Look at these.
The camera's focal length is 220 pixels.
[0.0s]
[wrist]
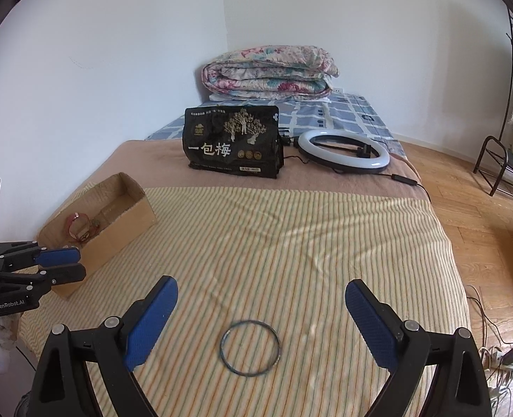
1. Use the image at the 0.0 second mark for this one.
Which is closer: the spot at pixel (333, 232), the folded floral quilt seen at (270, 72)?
the spot at pixel (333, 232)
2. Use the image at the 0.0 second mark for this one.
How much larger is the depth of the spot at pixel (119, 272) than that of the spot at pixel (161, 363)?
101 millimetres
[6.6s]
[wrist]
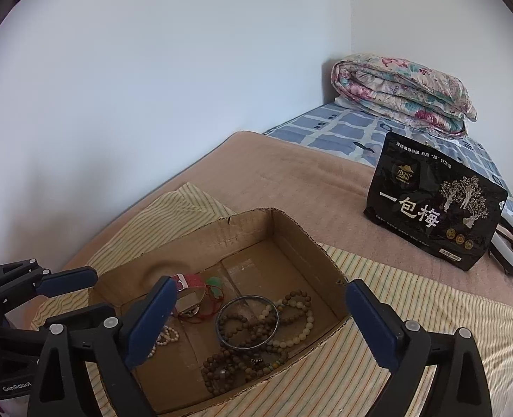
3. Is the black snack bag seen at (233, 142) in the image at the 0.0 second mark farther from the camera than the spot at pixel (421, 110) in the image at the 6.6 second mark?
no
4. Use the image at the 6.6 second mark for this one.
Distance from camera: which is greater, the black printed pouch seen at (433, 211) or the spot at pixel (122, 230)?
the spot at pixel (122, 230)
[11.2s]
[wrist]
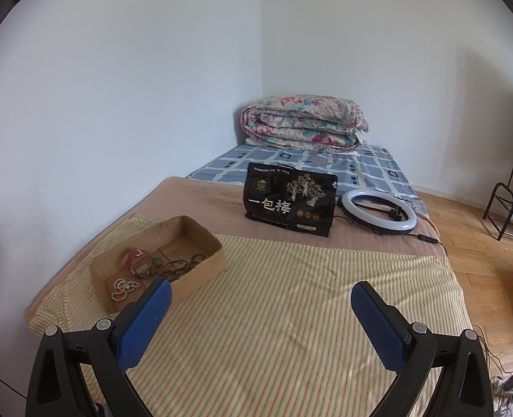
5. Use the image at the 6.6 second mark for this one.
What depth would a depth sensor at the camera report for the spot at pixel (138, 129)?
364 millimetres
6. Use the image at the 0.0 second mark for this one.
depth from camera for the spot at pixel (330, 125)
761 millimetres
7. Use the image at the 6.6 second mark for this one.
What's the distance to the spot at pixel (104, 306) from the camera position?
107 millimetres
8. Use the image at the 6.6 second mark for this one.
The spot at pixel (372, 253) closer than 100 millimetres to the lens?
no
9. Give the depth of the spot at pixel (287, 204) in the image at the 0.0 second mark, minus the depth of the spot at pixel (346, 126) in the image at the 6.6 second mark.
-330 millimetres
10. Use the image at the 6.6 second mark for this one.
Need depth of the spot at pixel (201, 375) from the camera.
171 millimetres
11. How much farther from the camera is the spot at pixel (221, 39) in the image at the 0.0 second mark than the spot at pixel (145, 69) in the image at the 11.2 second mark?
640 millimetres
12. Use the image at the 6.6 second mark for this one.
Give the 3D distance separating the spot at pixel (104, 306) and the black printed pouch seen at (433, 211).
405 millimetres
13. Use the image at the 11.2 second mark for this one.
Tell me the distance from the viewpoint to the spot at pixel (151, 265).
427 millimetres
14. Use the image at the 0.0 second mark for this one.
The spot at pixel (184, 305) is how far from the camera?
254 millimetres
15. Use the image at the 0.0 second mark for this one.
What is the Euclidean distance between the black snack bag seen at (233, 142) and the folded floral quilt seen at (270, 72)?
805 millimetres
